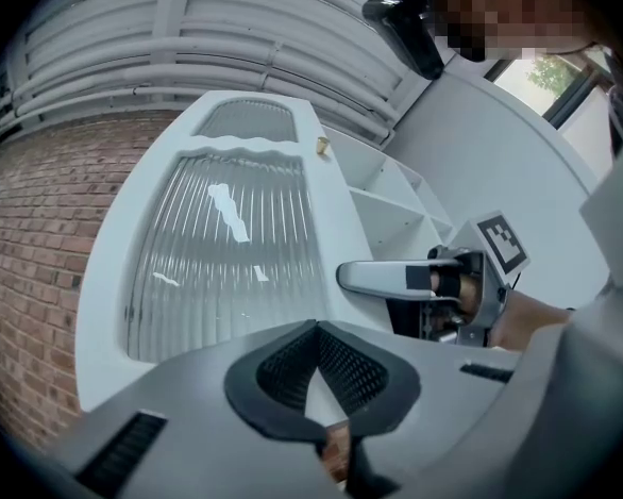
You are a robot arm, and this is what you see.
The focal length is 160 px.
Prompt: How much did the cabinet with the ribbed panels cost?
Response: I can't tell its price from a photo.

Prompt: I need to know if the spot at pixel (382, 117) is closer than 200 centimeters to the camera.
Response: yes

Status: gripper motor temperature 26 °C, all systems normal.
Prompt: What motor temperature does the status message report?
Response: The status message reports a gripper motor temperature of 26 °C.

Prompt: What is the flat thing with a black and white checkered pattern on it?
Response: A square marker tag

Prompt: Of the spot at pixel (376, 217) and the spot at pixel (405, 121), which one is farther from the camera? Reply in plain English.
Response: Given the spot at pixel (405, 121) and the spot at pixel (376, 217), the farther one from the lens is the spot at pixel (405, 121).

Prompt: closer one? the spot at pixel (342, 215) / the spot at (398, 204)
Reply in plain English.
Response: When the spot at pixel (342, 215) and the spot at (398, 204) are compared by distance to the camera, the closer is the spot at pixel (342, 215).

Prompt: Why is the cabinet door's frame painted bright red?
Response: It's white, not red.

